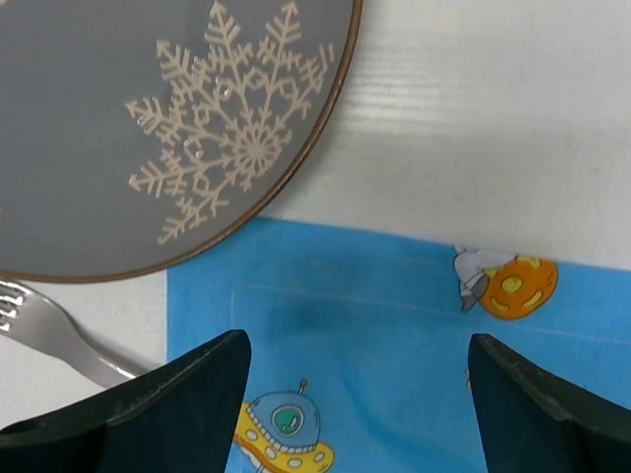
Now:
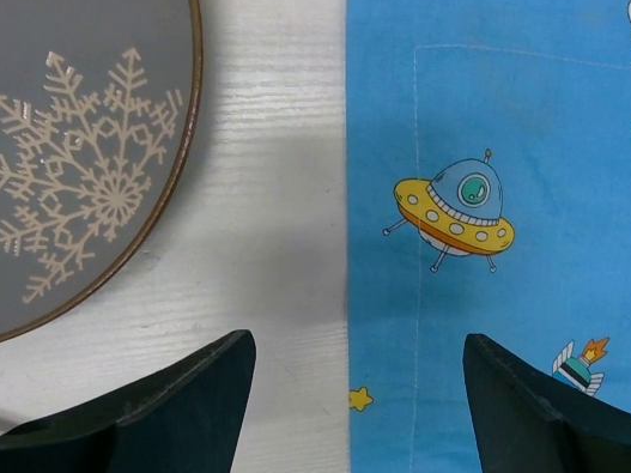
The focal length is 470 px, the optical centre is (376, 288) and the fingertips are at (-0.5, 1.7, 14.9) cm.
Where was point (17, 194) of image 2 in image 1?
[165, 138]
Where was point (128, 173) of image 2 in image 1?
[270, 125]
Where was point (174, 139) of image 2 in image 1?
[320, 94]
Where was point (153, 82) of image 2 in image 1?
[307, 36]
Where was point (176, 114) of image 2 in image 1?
[326, 69]
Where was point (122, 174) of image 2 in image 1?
[264, 126]
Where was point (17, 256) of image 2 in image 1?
[157, 198]
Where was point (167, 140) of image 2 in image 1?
[313, 95]
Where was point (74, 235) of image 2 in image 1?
[212, 182]
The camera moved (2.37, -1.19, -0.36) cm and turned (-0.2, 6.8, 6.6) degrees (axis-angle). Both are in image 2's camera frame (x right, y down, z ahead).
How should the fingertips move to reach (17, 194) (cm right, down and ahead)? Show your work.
In image 1: (165, 138)
Lens distortion: small
Without the rotation = (165, 138) rotated by (0.2, -6.8, -6.6) degrees = (76, 156)
Shift in x = 76 - 17 = 59 px
Pixels from centre = 76 - 376 = -300 px
Depth = (focal length * move right - pixels from centre * move ahead) / shift = (470 * 2.37 - (-300) * (-0.36)) / 59 = (1113.9 - 108) / 59 = 1005.9 / 59 = 17.0 cm
Right of the camera ~ -13.2 cm
Down from the camera ~ -3.4 cm
From the fingertips = (right, down, depth) - fingertips = (-13.2, -3.4, 17.0) - (-0.5, 1.7, 14.9) = (-12.7, -5.1, 2.1) cm
Between the fingers? no
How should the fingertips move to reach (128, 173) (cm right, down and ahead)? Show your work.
In image 1: (270, 125)
Lens distortion: small
Without the rotation = (270, 125) rotated by (0.2, -6.8, -6.6) degrees = (190, 134)
Shift in x = 190 - 128 = 62 px
Pixels from centre = 190 - 376 = -186 px
Depth = (focal length * move right - pixels from centre * move ahead) / shift = (470 * 2.37 - (-186) * (-0.36)) / 62 = (1113.9 - 66.96) / 62 = 1046.94 / 62 = 16.9 cm
Right of the camera ~ -9.1 cm
Down from the camera ~ -4.2 cm
From the fingertips = (right, down, depth) - fingertips = (-9.1, -4.2, 16.9) - (-0.5, 1.7, 14.9) = (-8.6, -5.9, 2.0) cm
Between the fingers? no
